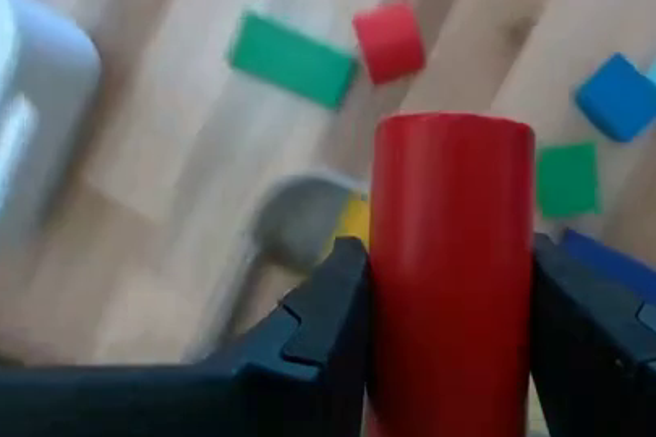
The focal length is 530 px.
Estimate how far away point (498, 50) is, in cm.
28.3
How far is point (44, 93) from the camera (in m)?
0.233
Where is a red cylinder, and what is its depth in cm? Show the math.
Pixel: (449, 235)
Edge pixels: (374, 285), (531, 288)
Size in the image = sqrt((531 - 374)**2 + (288 - 285)**2) = 157 px
Actual size ~ 2.6 cm
Depth = focal length * actual size / size in the image = 530 * 2.6 / 157 = 8.8 cm
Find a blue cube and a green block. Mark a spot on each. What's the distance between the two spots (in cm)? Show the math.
Blue cube: pixel (619, 97), depth ~ 26.9 cm
Green block: pixel (274, 54), depth ~ 26.9 cm
Gap in the image plane ~ 17.9 cm
Depth gap = 26.9 - 26.9 = 0.0 cm
Total distance = sqrt(gap in the image plane**2 + depth gap**2) = sqrt(17.9**2 + 0.0**2) = 17.9 cm
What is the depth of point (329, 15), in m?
0.276
